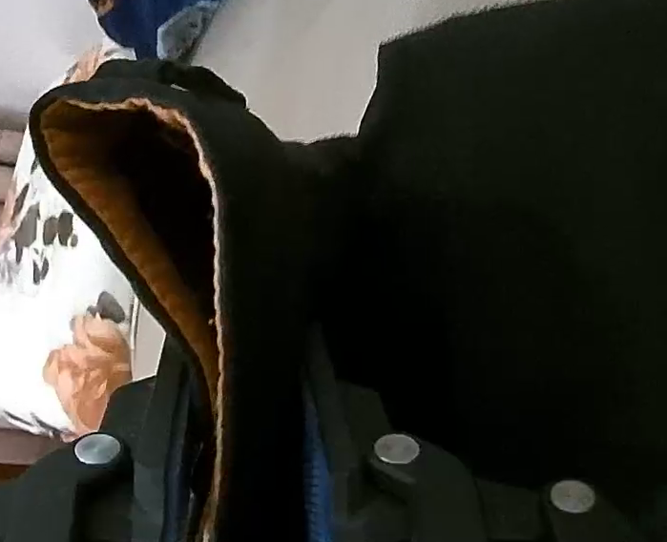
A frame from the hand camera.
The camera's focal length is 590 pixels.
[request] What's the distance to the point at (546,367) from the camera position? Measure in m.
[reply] I'd estimate 0.174 m.
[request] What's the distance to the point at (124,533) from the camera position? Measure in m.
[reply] I'd estimate 0.071 m.
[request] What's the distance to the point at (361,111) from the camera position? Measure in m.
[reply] I'd estimate 0.311 m.
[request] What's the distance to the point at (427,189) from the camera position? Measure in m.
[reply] I'd estimate 0.225 m.
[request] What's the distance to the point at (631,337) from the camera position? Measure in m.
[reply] I'd estimate 0.150 m.
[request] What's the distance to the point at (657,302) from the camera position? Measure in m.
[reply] I'd estimate 0.143 m.
